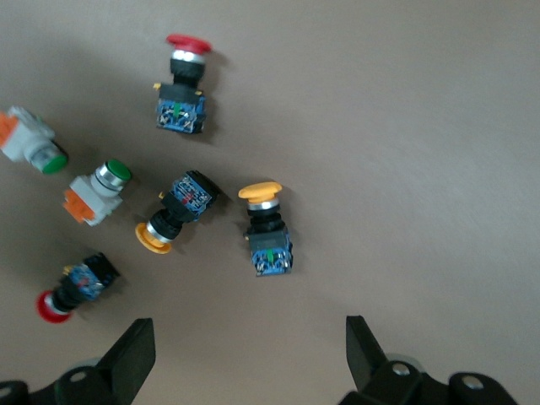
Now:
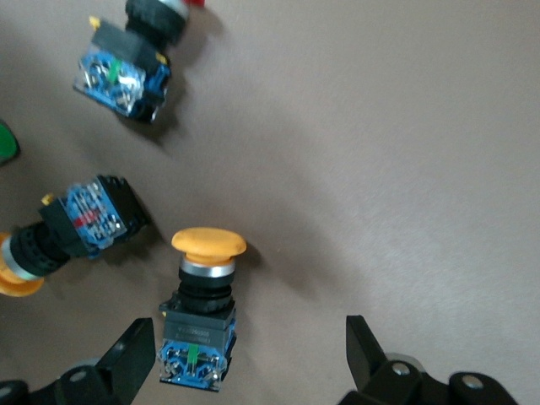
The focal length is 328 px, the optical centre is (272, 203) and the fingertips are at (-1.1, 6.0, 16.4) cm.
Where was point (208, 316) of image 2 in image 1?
[271, 231]
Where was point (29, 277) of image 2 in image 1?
[166, 240]
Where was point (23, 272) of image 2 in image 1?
[163, 238]
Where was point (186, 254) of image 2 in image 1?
[248, 200]
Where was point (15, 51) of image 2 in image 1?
[112, 116]
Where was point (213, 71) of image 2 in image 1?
[229, 89]
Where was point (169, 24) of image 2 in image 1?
[197, 72]
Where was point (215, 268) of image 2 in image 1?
[267, 203]
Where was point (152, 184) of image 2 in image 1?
[214, 169]
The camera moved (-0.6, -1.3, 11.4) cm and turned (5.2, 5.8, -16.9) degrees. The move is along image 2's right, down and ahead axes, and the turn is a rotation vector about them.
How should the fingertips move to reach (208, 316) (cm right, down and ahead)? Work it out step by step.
Match in image 1: (271, 231)
Lens distortion: small
Without the rotation = (271, 231) rotated by (-5.2, -5.8, 16.9) degrees = (225, 255)
Disparity in y = 255 - 316 = -61 px
Pixels from centre = 255 - 203 = 52 px
Depth = (focal length * move down - pixels from centre * move ahead) / disparity = (328 * (-1.3) - 52 * 11.4) / (-61) = (-426.4 - 592.8) / (-61) = -1019.2 / (-61) = 16.7 cm
Right of the camera = (x - centre x) * depth / focal length = (208 - 272) * 16.7 / 328 = -3.3 cm
Down from the camera = (y - centre y) * depth / focal length = (316 - 203) * 16.7 / 328 = 5.8 cm
From the fingertips = (right, down, depth) - fingertips = (-3.3, 5.8, 16.7) - (-1.1, 6.0, 16.4) = (-2.2, -0.2, 0.3) cm
Would the fingertips close on that exact spot? maybe
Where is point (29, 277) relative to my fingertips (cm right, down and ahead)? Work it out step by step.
Match in image 1: (166, 240)
Lens distortion: small
Without the rotation = (166, 240) rotated by (-5.2, -5.8, 16.9) degrees = (116, 233)
Disparity in x = 116 - 29 = 87 px
Pixels from centre = 116 - 272 = -156 px
Depth = (focal length * move right - pixels from centre * move ahead) / disparity = (328 * (-0.6) - (-156) * 11.4) / 87 = (-196.8 - (-1778.4)) / 87 = 1581.6 / 87 = 18.2 cm
Right of the camera ≈ -13.7 cm
Down from the camera ≈ 4.1 cm
From the fingertips = (right, down, depth) - fingertips = (-13.7, 4.1, 18.2) - (-1.1, 6.0, 16.4) = (-12.6, -1.9, 1.8) cm
Would the fingertips close on that exact spot? no
